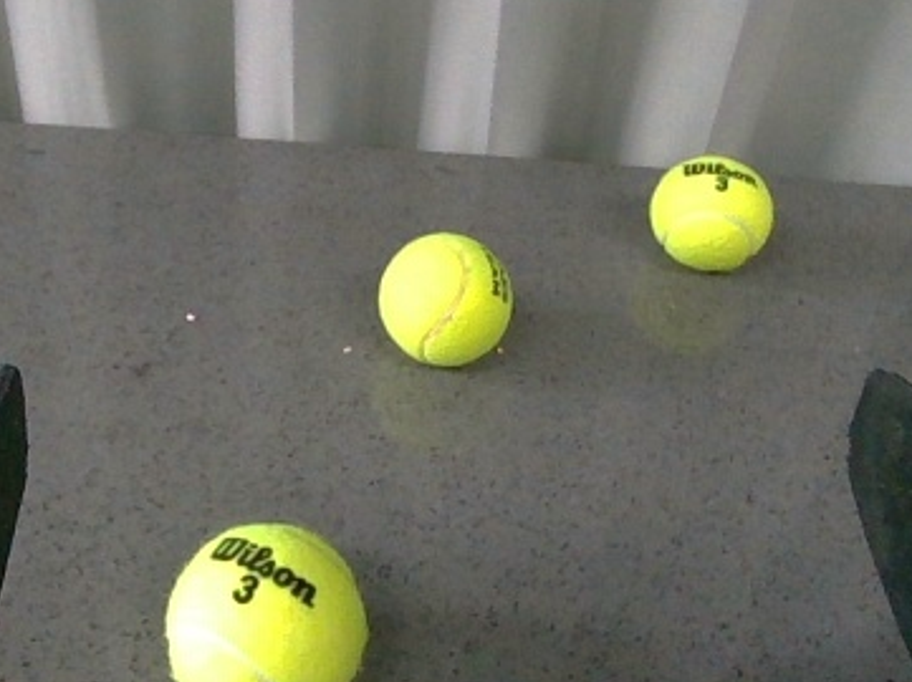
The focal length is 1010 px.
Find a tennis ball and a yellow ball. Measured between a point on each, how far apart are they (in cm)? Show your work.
Tennis ball: pixel (269, 615), depth ≈ 32.3 cm
Yellow ball: pixel (711, 210), depth ≈ 57.6 cm
Gap across the image ≈ 26.8 cm
Depth gap = 57.6 − 32.3 = 25.3 cm
Total distance = √(gap across the image² + depth gap²) = √(26.8² + 25.3²) = 36.9 cm
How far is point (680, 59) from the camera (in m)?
0.673
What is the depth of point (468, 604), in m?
0.396
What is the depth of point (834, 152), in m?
0.724
